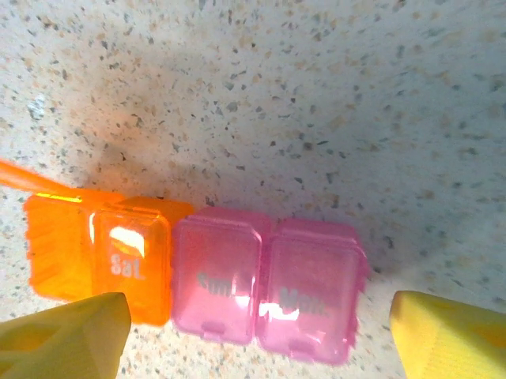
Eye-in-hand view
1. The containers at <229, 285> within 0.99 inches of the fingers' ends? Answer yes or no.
yes
